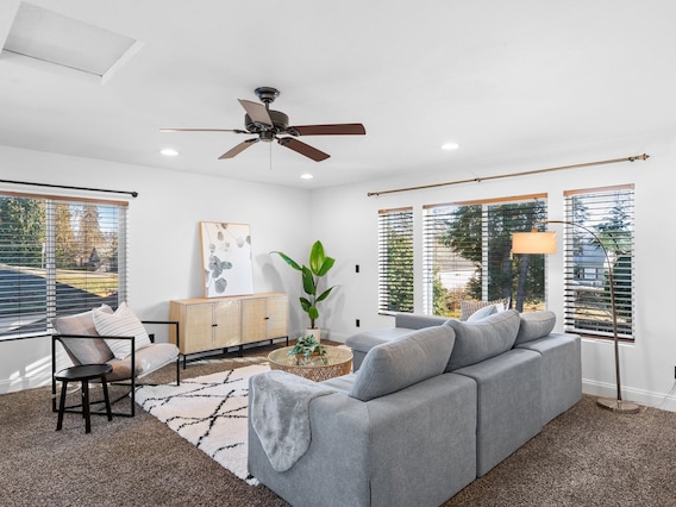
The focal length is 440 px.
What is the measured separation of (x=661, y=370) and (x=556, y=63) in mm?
2919

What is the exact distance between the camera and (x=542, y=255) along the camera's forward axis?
4.62 m

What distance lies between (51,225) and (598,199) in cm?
543

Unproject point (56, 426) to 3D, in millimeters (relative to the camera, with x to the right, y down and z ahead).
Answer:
(-2112, 1299, 3197)

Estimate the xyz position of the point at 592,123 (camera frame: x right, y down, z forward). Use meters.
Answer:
(2.03, -1.04, 3.56)

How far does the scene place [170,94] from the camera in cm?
283

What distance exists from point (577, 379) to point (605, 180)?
1.83m

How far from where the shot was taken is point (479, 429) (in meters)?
2.50

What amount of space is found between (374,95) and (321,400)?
1.98 meters

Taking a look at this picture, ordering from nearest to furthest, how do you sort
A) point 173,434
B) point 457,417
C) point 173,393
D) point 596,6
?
point 596,6 < point 457,417 < point 173,434 < point 173,393

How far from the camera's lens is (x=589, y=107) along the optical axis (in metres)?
3.21

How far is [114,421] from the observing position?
3.30 meters

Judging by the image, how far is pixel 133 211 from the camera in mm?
4961

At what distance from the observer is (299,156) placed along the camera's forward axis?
464 cm

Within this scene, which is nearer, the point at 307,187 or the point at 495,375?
the point at 495,375

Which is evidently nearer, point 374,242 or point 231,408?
point 231,408

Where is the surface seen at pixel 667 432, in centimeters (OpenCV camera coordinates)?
(241, 131, 328)

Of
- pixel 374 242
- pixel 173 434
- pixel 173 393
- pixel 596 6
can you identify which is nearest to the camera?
pixel 596 6

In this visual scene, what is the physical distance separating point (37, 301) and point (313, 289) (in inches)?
132

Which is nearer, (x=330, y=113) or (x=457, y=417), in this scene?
(x=457, y=417)

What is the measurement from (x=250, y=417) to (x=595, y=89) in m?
2.94

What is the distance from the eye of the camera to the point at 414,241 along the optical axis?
5621 millimetres

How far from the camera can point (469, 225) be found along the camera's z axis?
16.9 feet
